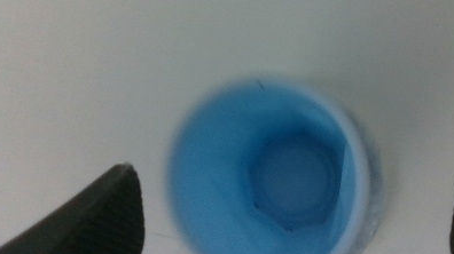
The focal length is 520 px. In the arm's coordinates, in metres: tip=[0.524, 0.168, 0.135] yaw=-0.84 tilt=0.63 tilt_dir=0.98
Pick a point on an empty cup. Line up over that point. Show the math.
Empty cup: at (274, 174)
Spot straight below the gripper: (328, 210)
Gap right in the image ≈ -0.025 m
Gap up in the image ≈ 0.017 m
Image right, in the arm's axes = (cos(yaw), sin(yaw)) = (cos(-0.84), sin(-0.84)) = (0.667, -0.745)
Image up, in the arm's axes = (-sin(yaw), cos(yaw)) = (0.745, 0.667)
Move = gap right × image right + gap up × image up = -0.025 × (0.667, -0.745) + 0.017 × (0.745, 0.667) = (-0.004, 0.030) m
Target = tip + move = (0.524, 0.168) + (-0.004, 0.030) = (0.520, 0.198) m
Distance to move = √((-0.004)² + 0.030²) = 0.030 m
Lined up before moving (within 0.02 m)? 0.030 ≥ 0.02, so no
